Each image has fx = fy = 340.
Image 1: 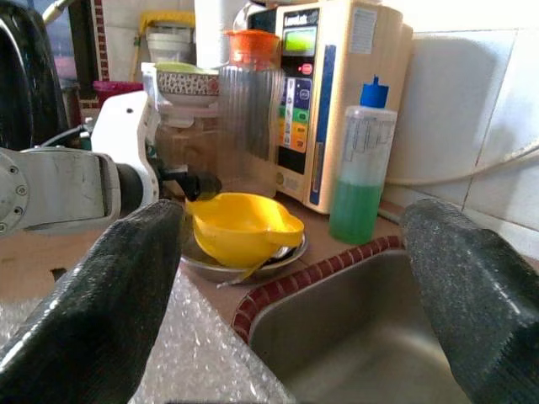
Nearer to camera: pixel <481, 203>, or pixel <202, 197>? pixel <202, 197>
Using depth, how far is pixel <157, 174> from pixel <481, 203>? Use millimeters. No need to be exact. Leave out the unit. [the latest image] 445
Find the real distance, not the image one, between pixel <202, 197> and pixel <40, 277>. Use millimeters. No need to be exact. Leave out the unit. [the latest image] 187
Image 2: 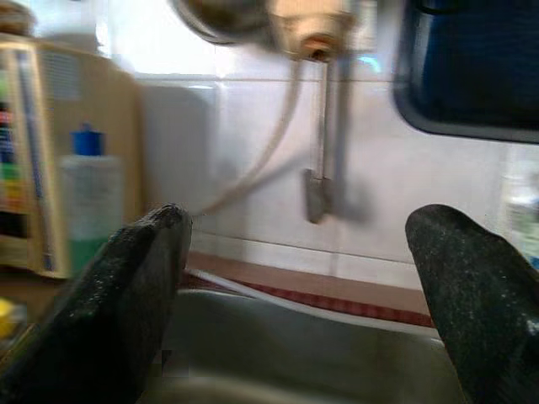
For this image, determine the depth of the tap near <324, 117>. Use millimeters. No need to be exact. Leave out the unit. 442
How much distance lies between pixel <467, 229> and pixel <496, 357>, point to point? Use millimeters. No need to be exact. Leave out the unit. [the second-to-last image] 25
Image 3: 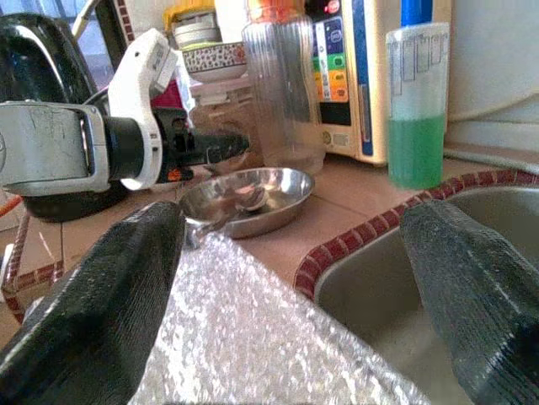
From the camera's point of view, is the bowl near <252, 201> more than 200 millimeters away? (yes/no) Yes.
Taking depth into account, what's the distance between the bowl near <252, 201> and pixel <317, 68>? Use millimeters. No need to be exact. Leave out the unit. 214
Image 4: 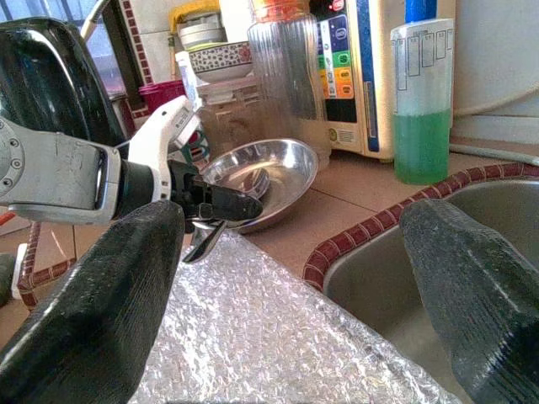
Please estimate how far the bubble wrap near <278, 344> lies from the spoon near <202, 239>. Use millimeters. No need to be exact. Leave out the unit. 136
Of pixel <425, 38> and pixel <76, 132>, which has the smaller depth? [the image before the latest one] pixel <76, 132>
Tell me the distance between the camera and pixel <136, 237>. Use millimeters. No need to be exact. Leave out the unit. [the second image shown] 72
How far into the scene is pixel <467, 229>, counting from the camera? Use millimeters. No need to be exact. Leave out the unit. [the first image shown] 73
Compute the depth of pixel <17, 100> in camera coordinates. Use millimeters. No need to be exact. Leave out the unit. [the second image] 369
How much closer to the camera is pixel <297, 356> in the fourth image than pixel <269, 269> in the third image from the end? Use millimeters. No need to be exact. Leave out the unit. 332
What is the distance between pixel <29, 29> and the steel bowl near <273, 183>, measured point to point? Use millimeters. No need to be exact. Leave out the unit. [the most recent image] 337
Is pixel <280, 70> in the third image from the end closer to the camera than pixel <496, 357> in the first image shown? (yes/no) No.
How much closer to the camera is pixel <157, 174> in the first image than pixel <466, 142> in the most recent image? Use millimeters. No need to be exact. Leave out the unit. 194
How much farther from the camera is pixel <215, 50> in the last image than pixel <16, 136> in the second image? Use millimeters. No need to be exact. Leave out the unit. 100
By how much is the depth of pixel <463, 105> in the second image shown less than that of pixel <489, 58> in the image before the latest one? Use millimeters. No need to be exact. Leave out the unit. 62
